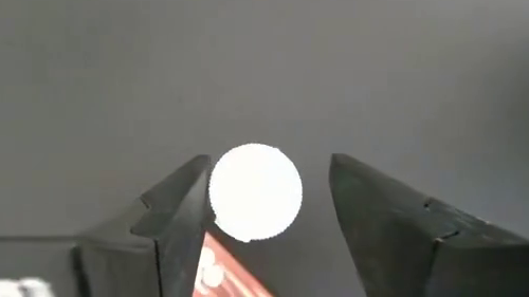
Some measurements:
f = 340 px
**Question:** How far must I translate sideways so my jaws align with the white-capped bottle in centimetres? Use signs: + is left.
**Answer:** 0.5

**Question:** Please tell me the depth of the white-capped bottle as seen from the camera. Answer in centimetres.
**Answer:** 9.6

